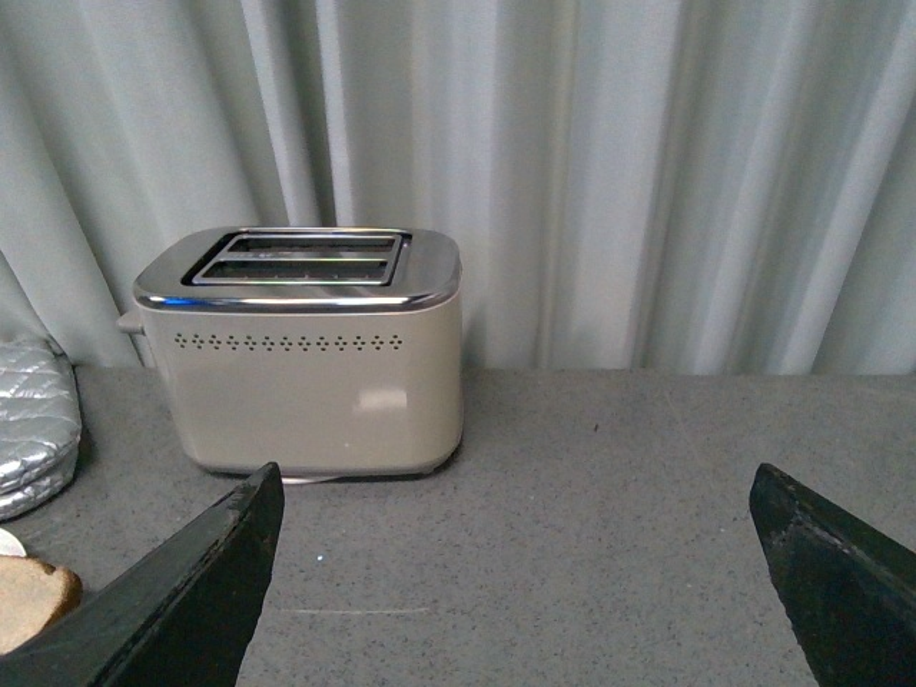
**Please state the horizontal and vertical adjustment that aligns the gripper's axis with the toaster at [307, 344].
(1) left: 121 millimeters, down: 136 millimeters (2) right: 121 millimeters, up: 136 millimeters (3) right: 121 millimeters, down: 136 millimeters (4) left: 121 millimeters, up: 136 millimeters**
(1)

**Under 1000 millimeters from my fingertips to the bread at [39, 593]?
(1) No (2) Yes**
(2)

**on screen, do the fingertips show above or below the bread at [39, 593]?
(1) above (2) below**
(1)

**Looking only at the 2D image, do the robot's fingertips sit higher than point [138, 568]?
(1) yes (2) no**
(1)

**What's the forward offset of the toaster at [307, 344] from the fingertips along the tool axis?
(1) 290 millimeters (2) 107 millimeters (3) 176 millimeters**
(1)

